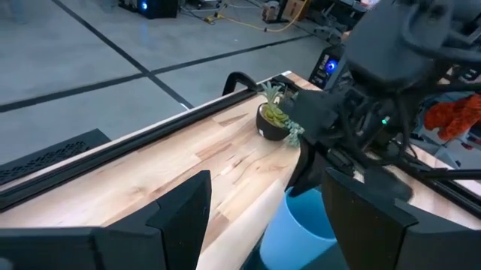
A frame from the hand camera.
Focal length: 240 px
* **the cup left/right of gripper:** right
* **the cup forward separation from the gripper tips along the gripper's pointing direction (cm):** 12.5
